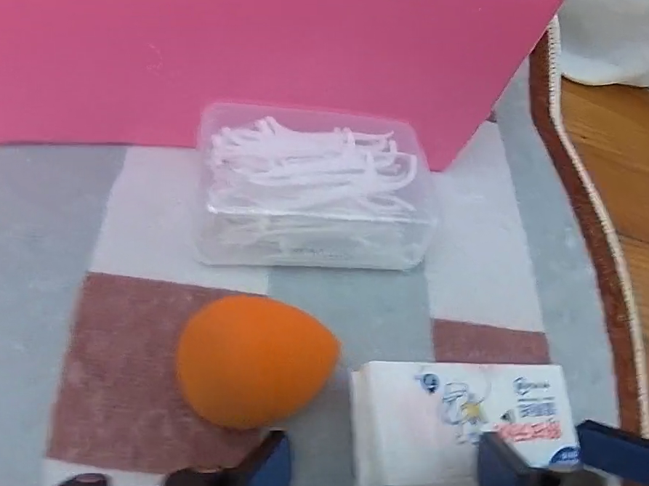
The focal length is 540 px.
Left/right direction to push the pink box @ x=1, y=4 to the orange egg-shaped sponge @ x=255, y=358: right.
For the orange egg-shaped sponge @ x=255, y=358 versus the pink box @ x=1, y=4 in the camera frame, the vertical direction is down.
